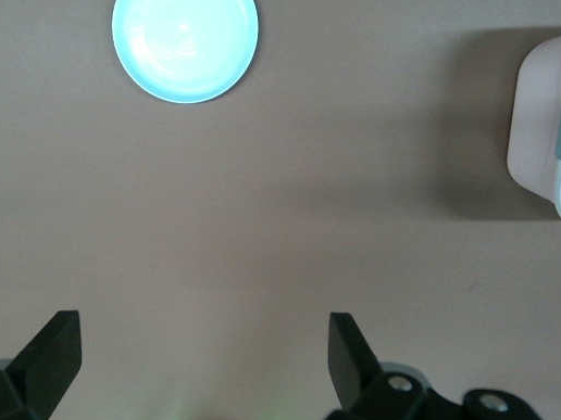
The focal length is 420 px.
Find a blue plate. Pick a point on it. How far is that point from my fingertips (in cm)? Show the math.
Where the fingertips would meet: at (204, 336), depth ≈ 16.4 cm
Blue plate: at (185, 21), depth ≈ 53.9 cm
Forward = object depth - fingertip depth = 53.9 - 16.4 = 37.5 cm
Right of the fingertips ≈ -4.8 cm
Down from the fingertips ≈ -26.3 cm
Distance = √(forward² + right² + down²) = √(37.5² + (-4.8)² + (-26.3)²) = 46.1 cm
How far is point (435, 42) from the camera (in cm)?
53.8
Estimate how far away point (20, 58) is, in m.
0.56
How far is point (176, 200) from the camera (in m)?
0.60
